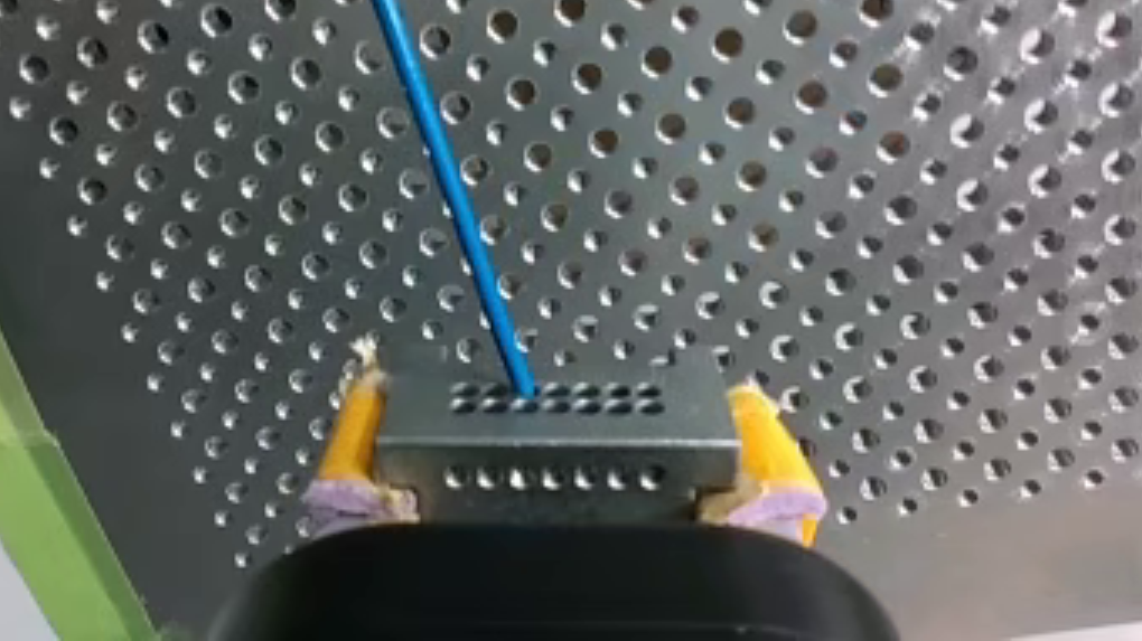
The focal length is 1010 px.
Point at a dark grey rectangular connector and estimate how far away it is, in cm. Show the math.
Location: (602, 451)
Edges: (381, 436), (733, 436)
Apparent size = 733 - 381 = 352 px
True size ≈ 4.1 cm
Depth = focal length * true size / apparent size = 1010 * 4.1 / 352 = 11.8 cm
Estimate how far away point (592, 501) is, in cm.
11.9
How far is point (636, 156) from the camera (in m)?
0.299
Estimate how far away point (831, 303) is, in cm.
31.5
